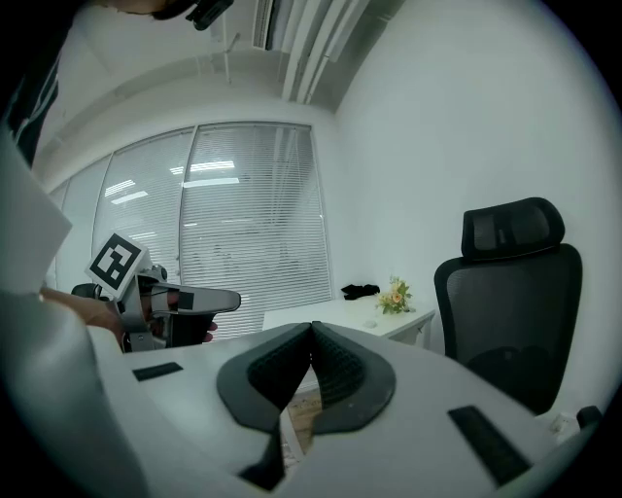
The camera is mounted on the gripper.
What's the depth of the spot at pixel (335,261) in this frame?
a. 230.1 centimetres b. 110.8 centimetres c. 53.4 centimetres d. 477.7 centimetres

b. 110.8 centimetres

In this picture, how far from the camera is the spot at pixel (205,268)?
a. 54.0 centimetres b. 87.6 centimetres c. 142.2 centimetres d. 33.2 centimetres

b. 87.6 centimetres

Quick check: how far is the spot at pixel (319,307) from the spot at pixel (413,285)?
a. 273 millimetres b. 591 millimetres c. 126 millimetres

b. 591 millimetres

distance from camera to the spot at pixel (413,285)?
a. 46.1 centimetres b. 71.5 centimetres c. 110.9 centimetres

b. 71.5 centimetres

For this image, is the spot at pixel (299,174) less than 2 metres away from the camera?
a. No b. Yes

b. Yes

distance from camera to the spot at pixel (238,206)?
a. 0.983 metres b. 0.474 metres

a. 0.983 metres

